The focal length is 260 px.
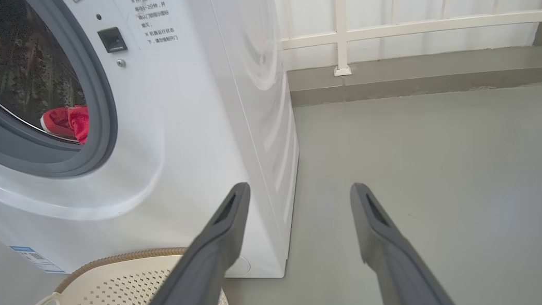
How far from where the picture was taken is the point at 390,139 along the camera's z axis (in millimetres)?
801

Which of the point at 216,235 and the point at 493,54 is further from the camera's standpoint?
the point at 493,54

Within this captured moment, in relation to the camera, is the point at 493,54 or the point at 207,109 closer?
the point at 207,109

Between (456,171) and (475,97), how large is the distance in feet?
1.50

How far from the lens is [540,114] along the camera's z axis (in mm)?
729

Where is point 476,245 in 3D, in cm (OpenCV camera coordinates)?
(41.3, 18.5, 46.1)

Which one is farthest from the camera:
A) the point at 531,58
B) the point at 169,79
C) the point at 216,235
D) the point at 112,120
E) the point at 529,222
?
the point at 531,58

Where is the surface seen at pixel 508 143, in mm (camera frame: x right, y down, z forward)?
(676, -27, 661)

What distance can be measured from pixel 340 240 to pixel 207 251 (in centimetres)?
52.7

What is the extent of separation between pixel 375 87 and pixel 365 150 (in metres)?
0.37

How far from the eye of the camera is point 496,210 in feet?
1.67

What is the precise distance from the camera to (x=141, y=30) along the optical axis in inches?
9.31

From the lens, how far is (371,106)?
99.5 cm

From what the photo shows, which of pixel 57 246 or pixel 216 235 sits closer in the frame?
pixel 216 235

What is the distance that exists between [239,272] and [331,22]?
3.430 ft

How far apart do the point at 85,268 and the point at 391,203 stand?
642 millimetres

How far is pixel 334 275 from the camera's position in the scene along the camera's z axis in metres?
0.48

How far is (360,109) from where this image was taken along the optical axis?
0.99 metres

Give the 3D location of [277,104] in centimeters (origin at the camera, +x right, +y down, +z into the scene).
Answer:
(1.3, -10.0, 54.1)

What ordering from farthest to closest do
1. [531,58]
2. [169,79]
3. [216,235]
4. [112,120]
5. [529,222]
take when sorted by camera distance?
[531,58] → [529,222] → [112,120] → [169,79] → [216,235]

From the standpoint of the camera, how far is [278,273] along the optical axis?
1.534 feet

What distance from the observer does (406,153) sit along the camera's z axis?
72.9 centimetres

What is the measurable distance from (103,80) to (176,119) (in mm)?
92
